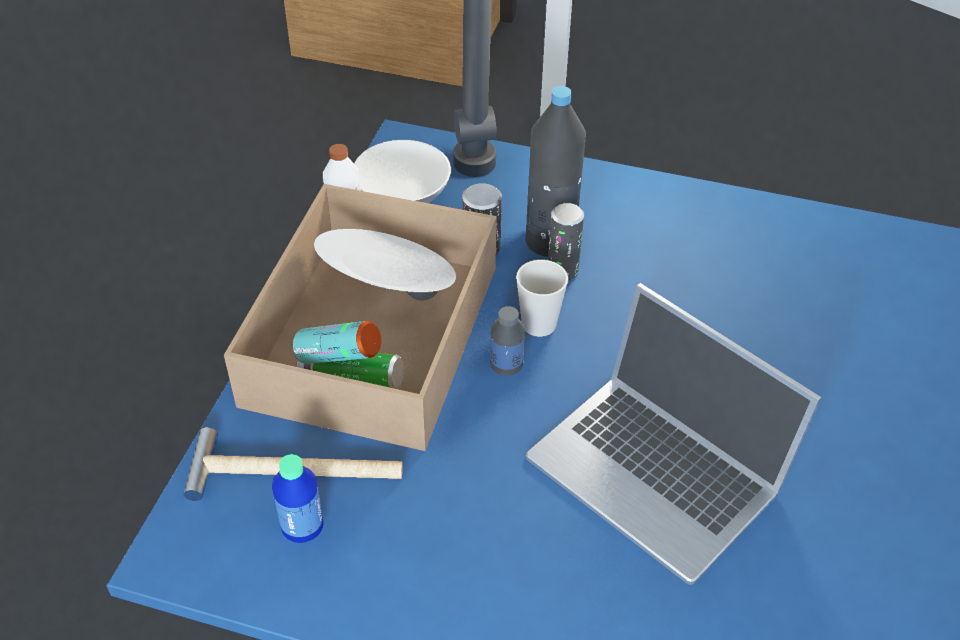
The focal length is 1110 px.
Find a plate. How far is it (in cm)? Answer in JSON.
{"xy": [385, 260], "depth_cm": 178.4}
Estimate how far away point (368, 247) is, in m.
1.808
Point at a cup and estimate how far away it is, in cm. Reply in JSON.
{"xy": [540, 306], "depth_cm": 172.2}
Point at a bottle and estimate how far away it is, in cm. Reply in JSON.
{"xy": [297, 500], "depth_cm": 144.6}
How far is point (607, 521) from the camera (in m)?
1.541
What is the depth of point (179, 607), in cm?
145.2
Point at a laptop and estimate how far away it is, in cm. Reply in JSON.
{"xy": [679, 438], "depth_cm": 163.0}
